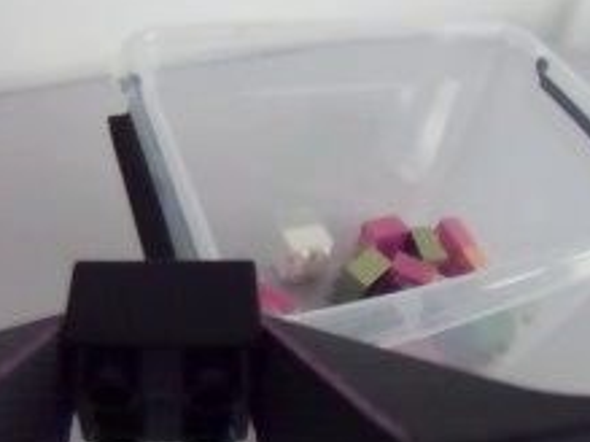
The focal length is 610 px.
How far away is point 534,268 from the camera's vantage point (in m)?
0.236

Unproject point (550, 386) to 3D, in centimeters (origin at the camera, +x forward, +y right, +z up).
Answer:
(41.4, 19.3, -12.3)

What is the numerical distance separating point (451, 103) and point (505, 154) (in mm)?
55

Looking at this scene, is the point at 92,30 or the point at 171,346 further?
the point at 92,30

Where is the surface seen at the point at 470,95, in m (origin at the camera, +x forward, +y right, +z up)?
(0.417, 0.127, 0.085)

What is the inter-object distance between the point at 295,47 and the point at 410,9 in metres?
0.451

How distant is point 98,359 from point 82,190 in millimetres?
389

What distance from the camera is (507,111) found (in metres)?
0.412

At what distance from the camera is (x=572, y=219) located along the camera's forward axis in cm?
37.8

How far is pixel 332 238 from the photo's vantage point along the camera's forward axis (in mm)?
450

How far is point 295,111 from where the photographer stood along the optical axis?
0.358m

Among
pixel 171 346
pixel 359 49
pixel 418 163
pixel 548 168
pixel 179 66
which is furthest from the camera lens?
pixel 418 163

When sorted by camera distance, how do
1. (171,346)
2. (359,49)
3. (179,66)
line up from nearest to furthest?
(171,346) < (179,66) < (359,49)

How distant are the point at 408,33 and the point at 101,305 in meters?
0.313

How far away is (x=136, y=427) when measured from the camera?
9.7 centimetres

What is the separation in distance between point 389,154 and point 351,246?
0.247 ft

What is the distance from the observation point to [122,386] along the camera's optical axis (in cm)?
8.8

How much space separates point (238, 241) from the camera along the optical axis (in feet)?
1.347

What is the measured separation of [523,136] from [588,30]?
75.6cm

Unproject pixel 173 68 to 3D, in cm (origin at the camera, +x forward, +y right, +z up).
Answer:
(30.0, -6.1, 7.8)

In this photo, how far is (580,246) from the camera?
25.0 centimetres

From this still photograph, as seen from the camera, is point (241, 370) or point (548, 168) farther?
point (548, 168)

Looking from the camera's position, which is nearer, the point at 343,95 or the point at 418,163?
the point at 343,95
